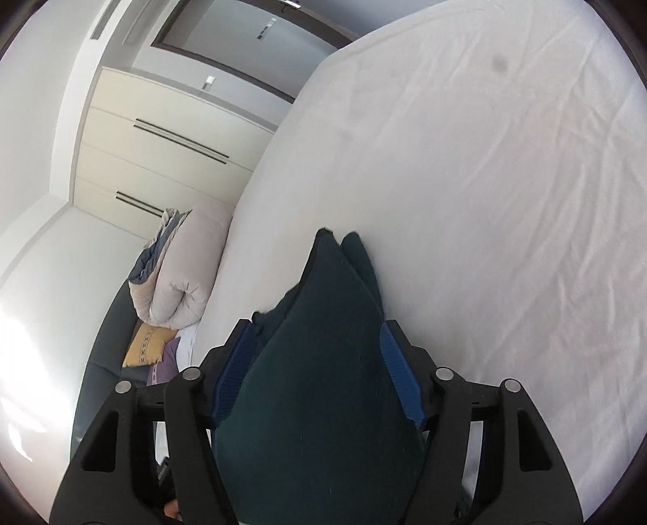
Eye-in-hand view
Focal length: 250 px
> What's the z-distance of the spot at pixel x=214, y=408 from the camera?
About 6 cm.
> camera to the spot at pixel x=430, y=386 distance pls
About 7 cm.
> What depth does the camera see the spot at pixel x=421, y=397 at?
About 6 cm.
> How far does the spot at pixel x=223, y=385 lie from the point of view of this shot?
About 7 cm.
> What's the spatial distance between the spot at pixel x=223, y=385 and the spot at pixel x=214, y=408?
About 1 cm.
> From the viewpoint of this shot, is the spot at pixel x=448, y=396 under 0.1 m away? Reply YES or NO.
YES.
